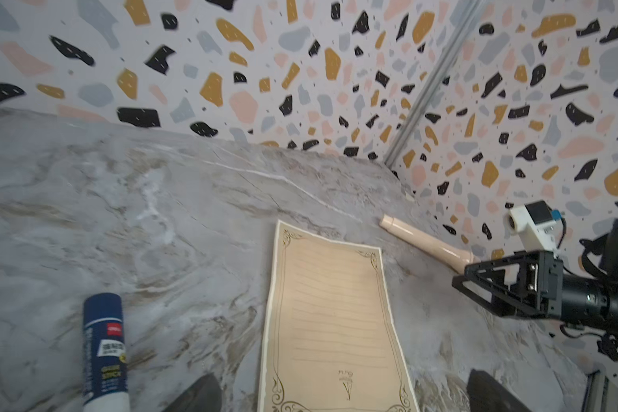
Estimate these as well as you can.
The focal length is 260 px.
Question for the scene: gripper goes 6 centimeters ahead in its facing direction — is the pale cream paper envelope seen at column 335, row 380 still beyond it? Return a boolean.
true
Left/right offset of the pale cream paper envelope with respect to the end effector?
Estimate: 0.7 centimeters left.
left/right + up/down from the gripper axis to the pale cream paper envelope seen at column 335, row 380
The gripper should go 0.7 centimeters left and 17.3 centimeters down.
